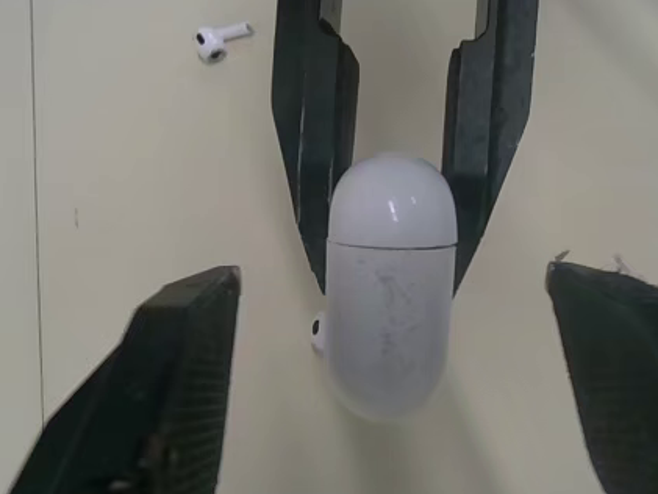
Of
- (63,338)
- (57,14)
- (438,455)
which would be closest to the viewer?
(438,455)

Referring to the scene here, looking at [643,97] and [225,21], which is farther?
[225,21]

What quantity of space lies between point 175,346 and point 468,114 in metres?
0.072

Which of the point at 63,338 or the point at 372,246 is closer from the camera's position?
the point at 372,246

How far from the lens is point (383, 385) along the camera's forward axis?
0.095m

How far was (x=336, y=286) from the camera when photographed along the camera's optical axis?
98 millimetres

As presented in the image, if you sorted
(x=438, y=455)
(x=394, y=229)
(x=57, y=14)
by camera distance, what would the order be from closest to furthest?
(x=394, y=229)
(x=438, y=455)
(x=57, y=14)

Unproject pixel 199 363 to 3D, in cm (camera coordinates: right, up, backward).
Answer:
(-1.6, -1.4, -7.6)

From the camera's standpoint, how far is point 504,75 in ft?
0.381

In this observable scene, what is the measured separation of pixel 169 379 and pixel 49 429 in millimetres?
14

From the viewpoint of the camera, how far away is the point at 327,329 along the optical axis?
10.1 centimetres

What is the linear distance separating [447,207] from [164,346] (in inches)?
1.96

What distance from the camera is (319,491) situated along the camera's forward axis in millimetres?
218

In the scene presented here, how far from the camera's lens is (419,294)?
3.67 inches

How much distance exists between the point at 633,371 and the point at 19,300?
0.984ft

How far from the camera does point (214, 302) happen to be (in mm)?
85

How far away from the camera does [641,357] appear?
7.1 centimetres

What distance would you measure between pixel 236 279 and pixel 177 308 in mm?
12

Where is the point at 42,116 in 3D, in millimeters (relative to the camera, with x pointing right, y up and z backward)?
(-163, 75, -352)

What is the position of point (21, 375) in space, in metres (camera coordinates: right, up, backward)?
(-0.142, -0.059, -0.287)

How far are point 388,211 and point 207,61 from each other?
0.263 meters

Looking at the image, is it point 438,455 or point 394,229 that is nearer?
point 394,229

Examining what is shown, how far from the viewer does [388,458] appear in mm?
217
